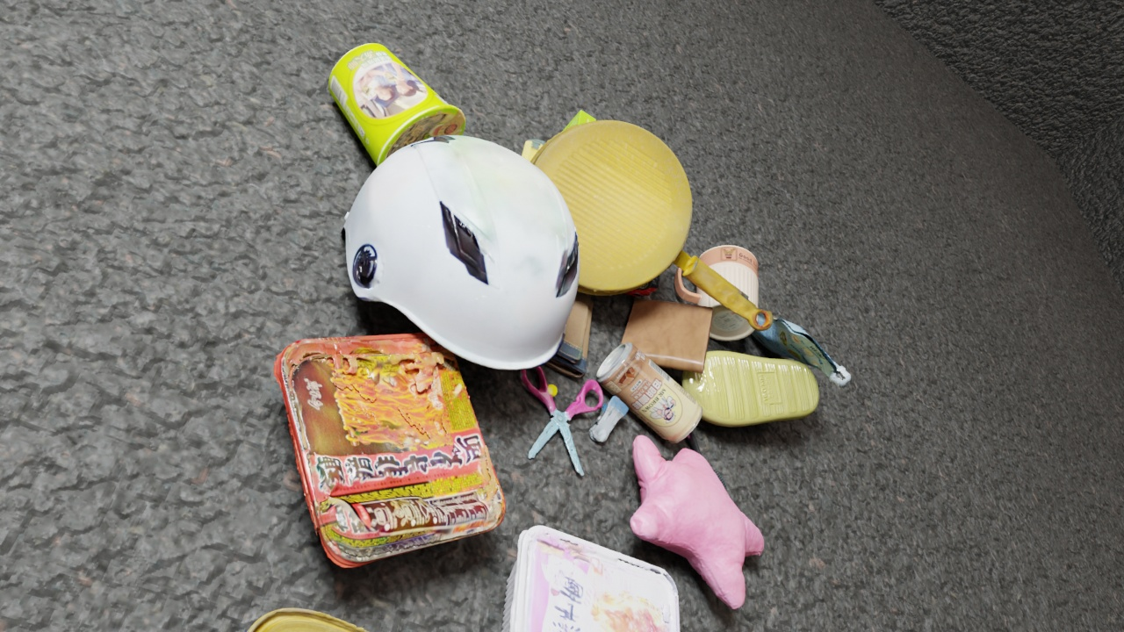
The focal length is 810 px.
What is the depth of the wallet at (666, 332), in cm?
97.0
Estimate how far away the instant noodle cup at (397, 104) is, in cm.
86.7
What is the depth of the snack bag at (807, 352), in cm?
105.3
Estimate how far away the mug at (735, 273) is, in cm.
108.4
